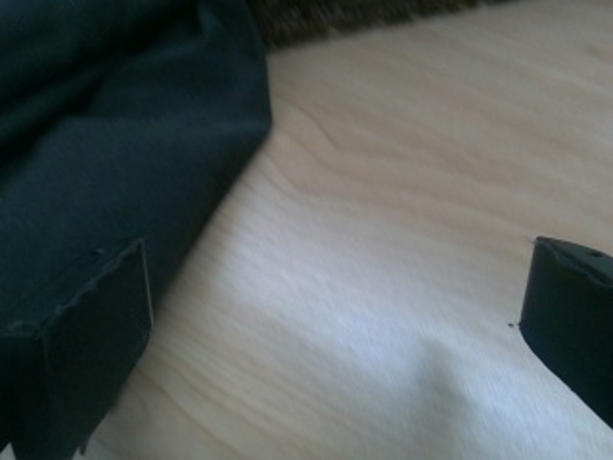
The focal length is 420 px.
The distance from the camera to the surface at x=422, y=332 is 0.133 m.
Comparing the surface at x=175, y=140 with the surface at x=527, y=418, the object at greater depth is the surface at x=175, y=140.
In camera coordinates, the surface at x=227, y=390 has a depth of 0.127 m.
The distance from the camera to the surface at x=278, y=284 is 0.142 m.
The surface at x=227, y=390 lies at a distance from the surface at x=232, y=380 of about 0.003 m.
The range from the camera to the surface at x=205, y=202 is 0.148 m.
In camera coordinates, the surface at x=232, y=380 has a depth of 0.128 m.
